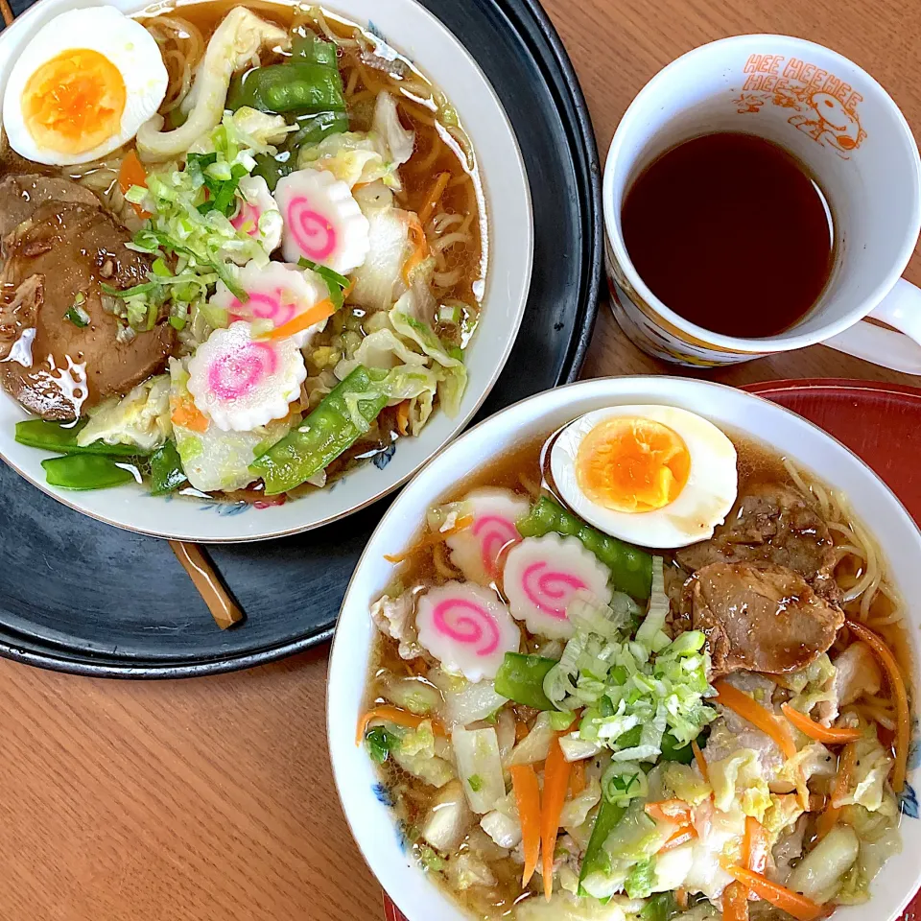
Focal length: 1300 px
- Report the point-to-point distance between the snow pea pod at (x=321, y=434) and the narutomaki slice at (x=274, y=296). Use cm. Number only.
= 4.5
- I'm checking: the shredded carrot at (x=896, y=695) further than 16 cm from the camera? Yes or no?
= yes
- is the braised pork slice at (x=769, y=536) closer than 54 cm to the camera
Yes or no?
= yes
- the depth at the snow pea pod at (x=321, y=434) (cm)? Number only.
= 40.6
- I'm wondering how far the spot at (x=800, y=100) is from the boiled egg half at (x=646, y=473). Use cm. Number only.
= 11.8
- Say the depth of the narutomaki slice at (x=274, y=296). Use cm. Number only.
= 40.0
- Please tell me the depth of the boiled egg half at (x=646, y=473) as seen from the camera. Use cm. Number only.
= 37.7
- i need the depth for the green vegetable piece at (x=597, y=542)
Use cm. Number only.
= 38.9
